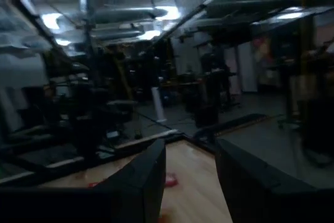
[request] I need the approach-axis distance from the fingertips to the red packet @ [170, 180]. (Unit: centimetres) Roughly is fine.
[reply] 33 cm
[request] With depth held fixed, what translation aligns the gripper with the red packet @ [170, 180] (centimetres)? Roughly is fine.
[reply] 2 cm to the left / 29 cm down
